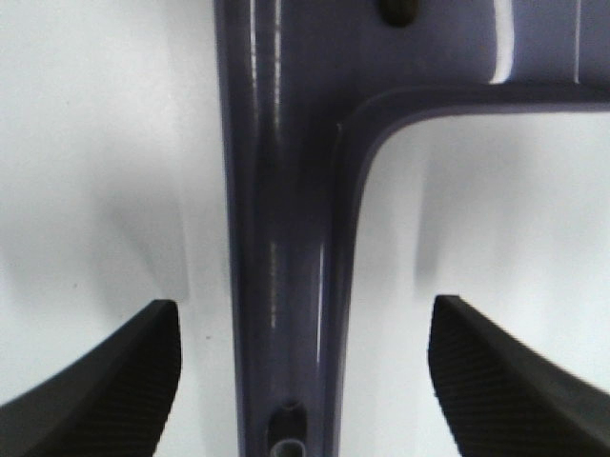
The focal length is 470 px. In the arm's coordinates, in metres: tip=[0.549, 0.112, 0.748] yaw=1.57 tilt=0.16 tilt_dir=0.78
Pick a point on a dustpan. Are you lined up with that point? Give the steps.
Dustpan: pixel (285, 239)
Going straight down, the gripper lands at: (294, 285)
Offset right in the picture ≈ -0.002 m
Offset up in the picture ≈ 0.015 m
Picture right, in the arm's axes = (cos(yaw), sin(yaw)) = (cos(1.57), sin(1.57)) = (0.001, 1.000)
Picture up, in the arm's axes = (-sin(yaw), cos(yaw)) = (-1.000, 0.001)
Move = offset right × picture right + offset up × picture up = -0.002 × (0.001, 1.000) + 0.015 × (-1.000, 0.001) = (-0.015, -0.002) m
Target = tip + move = (0.549, 0.112) + (-0.015, -0.002) = (0.534, 0.110) m
Length of the move = √((-0.015)² + (-0.002)²) = 0.015 m
Lined up (within 0.02 m)? 0.015 < 0.02, so yes
